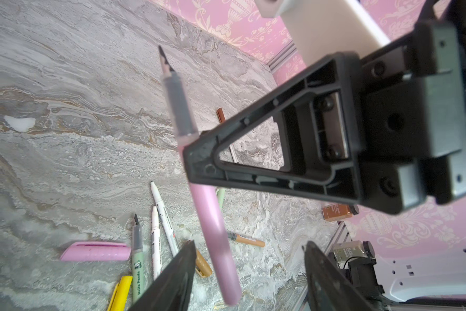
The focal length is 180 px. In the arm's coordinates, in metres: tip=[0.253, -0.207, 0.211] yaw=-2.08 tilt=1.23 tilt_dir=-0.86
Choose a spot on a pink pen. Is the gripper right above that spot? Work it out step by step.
Pink pen: at (186, 134)
Spot straight below the gripper: (132, 272)
Gap right in the picture ≈ -0.051 m, ignoring height (the point only appears right of the landing spot because of the viewpoint)
Gap up in the picture ≈ 0.040 m
Picture right, in the arm's axes = (cos(yaw), sin(yaw)) = (cos(-2.08), sin(-2.08)) = (-0.487, -0.873)
Picture up, in the arm's axes = (-sin(yaw), cos(yaw)) = (0.873, -0.487)
Move = gap right * picture right + gap up * picture up = -0.051 * (-0.487, -0.873) + 0.040 * (0.873, -0.487) = (0.060, 0.025) m
Goal = tip + move = (0.253, -0.207) + (0.060, 0.025) = (0.313, -0.182) m
Distance to move = sqrt(0.060^2 + 0.025^2) = 0.065 m
Lined up (within 0.02 m)? 0.065 >= 0.02, so no
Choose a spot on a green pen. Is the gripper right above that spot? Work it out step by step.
Green pen: at (137, 256)
Spot straight below the gripper: (132, 272)
Gap right in the picture ≈ 0.000 m
Gap up in the picture ≈ 0.015 m
Picture right, in the arm's axes = (cos(yaw), sin(yaw)) = (cos(-2.08), sin(-2.08)) = (-0.487, -0.873)
Picture up, in the arm's axes = (-sin(yaw), cos(yaw)) = (0.873, -0.487)
Move = gap right * picture right + gap up * picture up = 0.000 * (-0.487, -0.873) + 0.015 * (0.873, -0.487) = (0.013, -0.007) m
Goal = tip + move = (0.253, -0.207) + (0.013, -0.007) = (0.266, -0.214) m
Distance to move = sqrt(0.013^2 + (-0.007)^2) = 0.015 m
Lined up (within 0.02 m)? 0.015 < 0.02, so yes
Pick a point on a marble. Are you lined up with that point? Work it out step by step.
Marble: at (88, 141)
Spot straight below the gripper: (132, 272)
Gap right in the picture ≈ -0.096 m
Gap up in the picture ≈ 0.132 m
Picture right, in the arm's axes = (cos(yaw), sin(yaw)) = (cos(-2.08), sin(-2.08)) = (-0.487, -0.873)
Picture up, in the arm's axes = (-sin(yaw), cos(yaw)) = (0.873, -0.487)
Move = gap right * picture right + gap up * picture up = -0.096 * (-0.487, -0.873) + 0.132 * (0.873, -0.487) = (0.162, 0.020) m
Goal = tip + move = (0.253, -0.207) + (0.162, 0.020) = (0.415, -0.187) m
Distance to move = sqrt(0.162^2 + 0.020^2) = 0.163 m
Lined up (within 0.02 m)? 0.163 >= 0.02, so no
